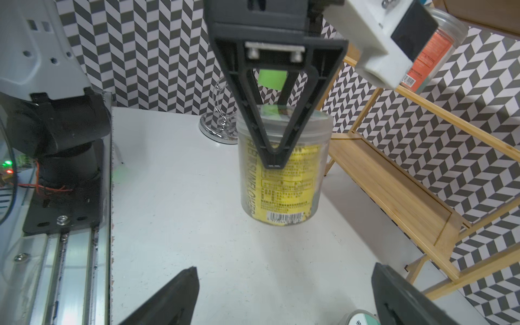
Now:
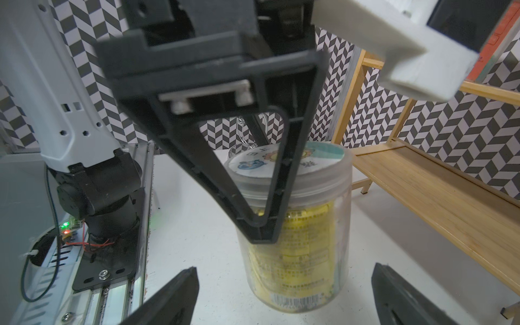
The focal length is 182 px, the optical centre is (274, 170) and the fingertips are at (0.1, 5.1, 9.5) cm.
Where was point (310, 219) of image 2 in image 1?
[306, 155]
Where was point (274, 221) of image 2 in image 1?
[286, 151]
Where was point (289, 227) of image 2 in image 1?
[292, 159]
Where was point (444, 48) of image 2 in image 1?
[397, 54]
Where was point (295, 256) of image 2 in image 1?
[292, 181]
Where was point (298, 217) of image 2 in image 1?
[299, 153]
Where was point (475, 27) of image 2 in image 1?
[413, 45]
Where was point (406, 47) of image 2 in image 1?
[377, 48]
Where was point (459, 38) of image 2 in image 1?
[405, 50]
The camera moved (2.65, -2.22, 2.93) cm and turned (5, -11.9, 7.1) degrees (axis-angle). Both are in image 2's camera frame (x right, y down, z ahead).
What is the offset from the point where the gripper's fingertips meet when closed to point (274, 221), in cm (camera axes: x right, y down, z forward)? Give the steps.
Match in image 1: (286, 151)
Lens distortion: small, but non-square pixels can throw off triangulation
Estimated depth: about 8.4 cm
Right of the camera: about 0.0 cm
Down from the camera: about 2.2 cm
From the fingertips = (right, down, depth) - fingertips = (0.0, 2.2, 8.4) - (0.1, 5.1, 9.5) = (-0.1, -2.9, -1.1) cm
Between the fingers? no
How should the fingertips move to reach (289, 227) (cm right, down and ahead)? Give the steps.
Match in image 1: (292, 159)
Lens distortion: small, but non-square pixels can throw off triangulation
Estimated depth: about 9.2 cm
Right of the camera: about 0.7 cm
Down from the camera: about 2.6 cm
From the fingertips = (right, down, depth) - fingertips = (0.7, 2.6, 9.2) - (0.1, 5.1, 9.5) = (0.6, -2.5, -0.3) cm
Between the fingers? no
